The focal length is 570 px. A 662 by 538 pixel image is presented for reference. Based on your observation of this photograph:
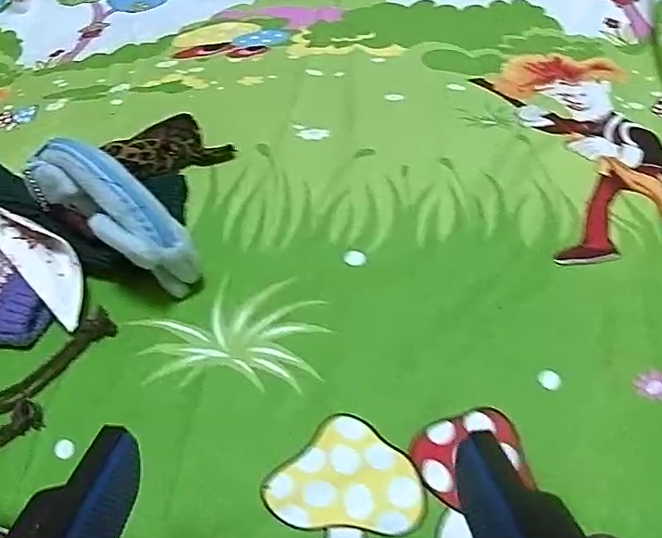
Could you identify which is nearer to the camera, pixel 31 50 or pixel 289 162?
pixel 289 162

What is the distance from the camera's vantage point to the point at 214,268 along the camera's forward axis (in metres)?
0.311

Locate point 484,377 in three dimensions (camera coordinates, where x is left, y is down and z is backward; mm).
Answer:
(-71, 49, -252)

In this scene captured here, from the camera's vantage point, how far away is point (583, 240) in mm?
306

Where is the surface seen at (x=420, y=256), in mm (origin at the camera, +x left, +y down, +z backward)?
(-48, -7, -306)

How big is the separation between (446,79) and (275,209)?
201 millimetres

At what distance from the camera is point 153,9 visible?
1.983ft

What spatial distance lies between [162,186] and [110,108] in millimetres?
156

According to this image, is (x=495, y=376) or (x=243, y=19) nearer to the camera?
(x=495, y=376)

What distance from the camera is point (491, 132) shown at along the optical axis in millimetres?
382

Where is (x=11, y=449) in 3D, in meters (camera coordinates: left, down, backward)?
(0.156, 0.089, -0.239)

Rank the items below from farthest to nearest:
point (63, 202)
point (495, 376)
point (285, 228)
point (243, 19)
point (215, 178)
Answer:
point (243, 19), point (215, 178), point (285, 228), point (63, 202), point (495, 376)

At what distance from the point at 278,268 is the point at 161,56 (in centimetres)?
32.5

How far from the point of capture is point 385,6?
1.810 feet

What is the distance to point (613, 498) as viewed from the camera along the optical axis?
0.205 m

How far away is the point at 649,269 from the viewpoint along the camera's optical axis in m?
0.287

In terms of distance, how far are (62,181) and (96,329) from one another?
79mm

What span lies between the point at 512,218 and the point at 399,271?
0.263 ft

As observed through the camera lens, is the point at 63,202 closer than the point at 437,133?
Yes

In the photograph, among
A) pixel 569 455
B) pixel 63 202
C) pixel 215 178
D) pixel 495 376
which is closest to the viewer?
pixel 569 455

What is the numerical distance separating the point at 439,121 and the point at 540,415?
231mm

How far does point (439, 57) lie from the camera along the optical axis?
0.467 metres

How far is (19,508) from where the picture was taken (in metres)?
0.218
